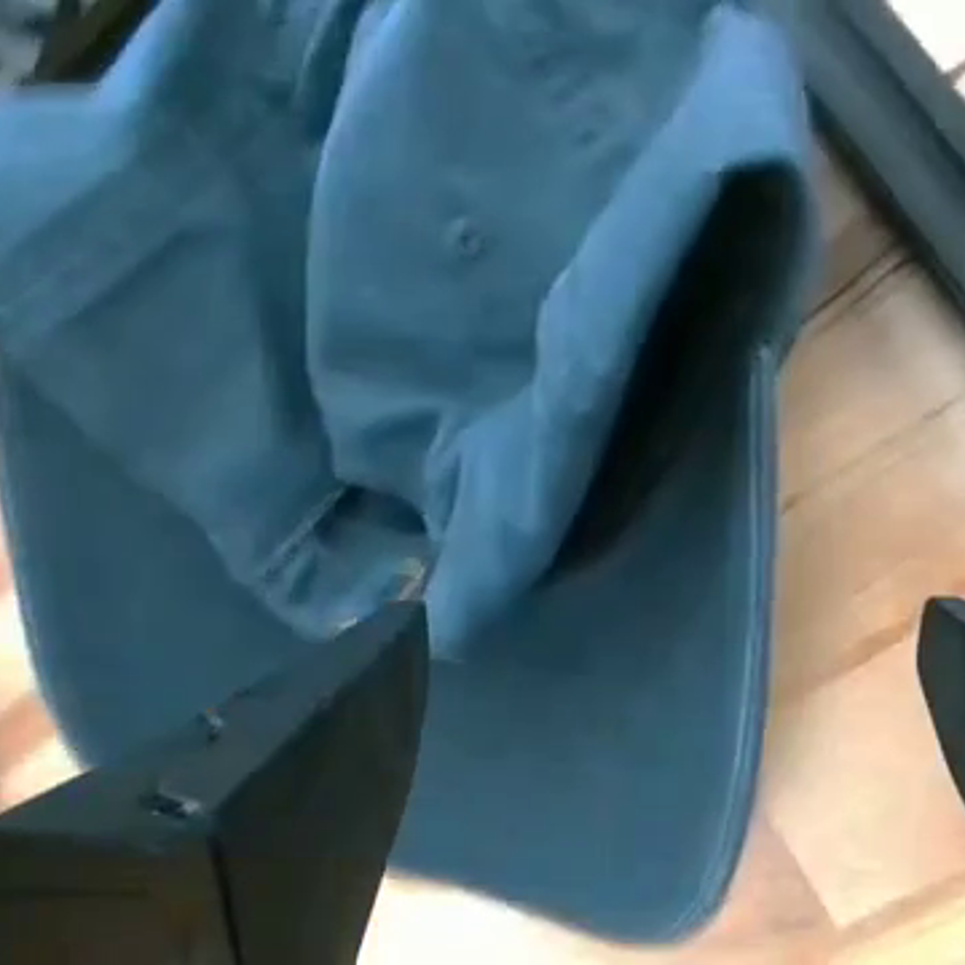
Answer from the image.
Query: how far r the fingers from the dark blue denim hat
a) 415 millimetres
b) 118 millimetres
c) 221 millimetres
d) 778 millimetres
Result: b
